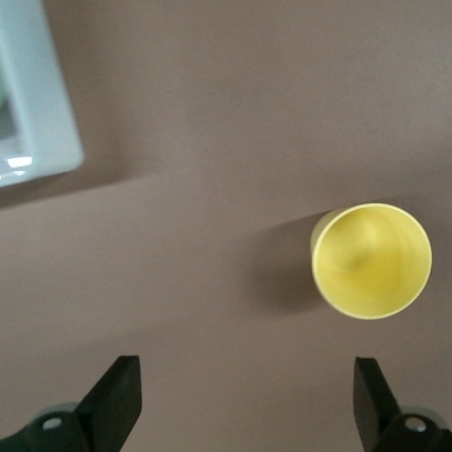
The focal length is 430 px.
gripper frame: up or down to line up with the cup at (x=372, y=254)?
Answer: up
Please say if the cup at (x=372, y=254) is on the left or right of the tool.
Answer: right
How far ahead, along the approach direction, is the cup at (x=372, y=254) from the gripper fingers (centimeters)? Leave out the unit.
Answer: 19.5
